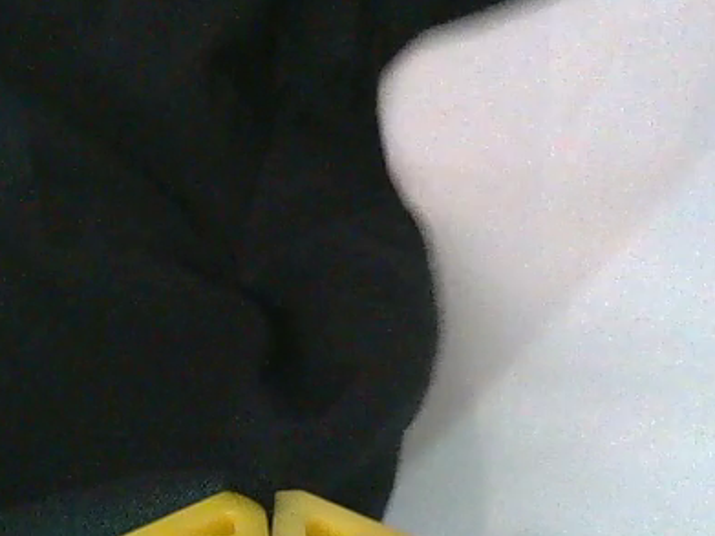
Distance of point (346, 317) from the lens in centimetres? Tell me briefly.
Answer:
Close to 30.7 cm.
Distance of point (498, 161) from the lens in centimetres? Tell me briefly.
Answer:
Close to 36.7 cm.
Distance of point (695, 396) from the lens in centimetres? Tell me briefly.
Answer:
Close to 31.2 cm.
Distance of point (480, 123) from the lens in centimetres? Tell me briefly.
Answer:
Close to 37.7 cm.
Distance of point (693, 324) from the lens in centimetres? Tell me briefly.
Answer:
Close to 32.2 cm.
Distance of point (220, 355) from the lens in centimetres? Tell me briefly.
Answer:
Close to 33.2 cm.
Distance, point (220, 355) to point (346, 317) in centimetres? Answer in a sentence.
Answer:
My estimate is 6.7 cm.
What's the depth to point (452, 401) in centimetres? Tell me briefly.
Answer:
Approximately 33.0 cm.
